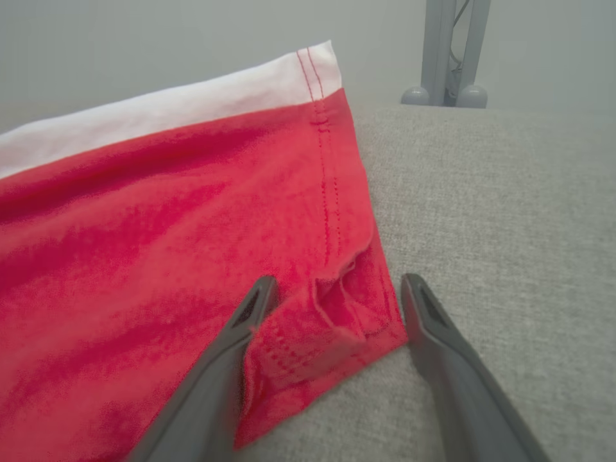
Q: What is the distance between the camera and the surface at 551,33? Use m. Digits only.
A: 0.357
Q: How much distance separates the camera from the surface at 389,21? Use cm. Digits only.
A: 41.2
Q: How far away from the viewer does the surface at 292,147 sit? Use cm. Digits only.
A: 14.1
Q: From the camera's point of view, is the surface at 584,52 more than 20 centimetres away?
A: Yes.
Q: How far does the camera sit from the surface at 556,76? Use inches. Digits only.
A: 15.2
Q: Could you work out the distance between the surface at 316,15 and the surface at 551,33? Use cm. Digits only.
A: 28.8
